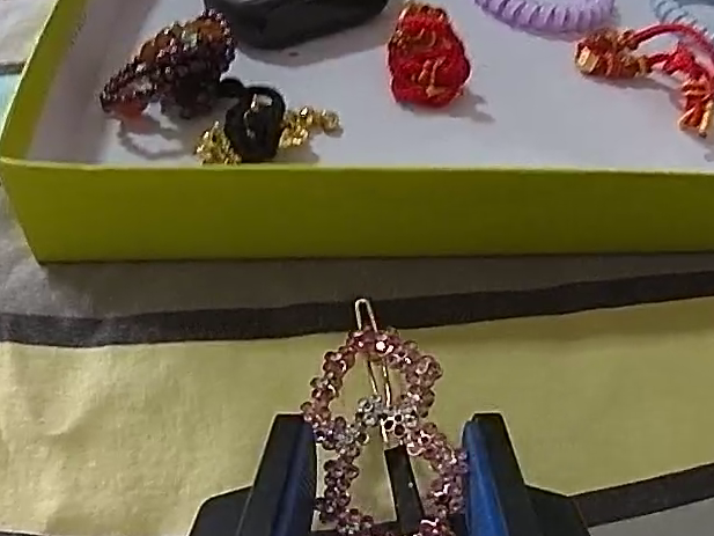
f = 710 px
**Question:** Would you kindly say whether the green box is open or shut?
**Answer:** The green box is open at the top.

**Question:** How wide do my fingers need to spread to hold the red knotted ornament at (429,53) in centimetres? Digits only.
**Answer:** 2.3

**Question:** How far off is the pink rhinestone hair clip at (382,448) from whoever took this picture in centimetres? Digits only.
**Answer:** 13.0

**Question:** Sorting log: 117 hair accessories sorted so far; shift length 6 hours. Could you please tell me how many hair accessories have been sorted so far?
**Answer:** 117 hair accessories

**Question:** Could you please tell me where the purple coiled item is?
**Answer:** The purple coiled item is in the shallow green box, near the back of the view.

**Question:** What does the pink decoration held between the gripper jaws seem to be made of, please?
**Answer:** Shiny beads or rhinestones on metal

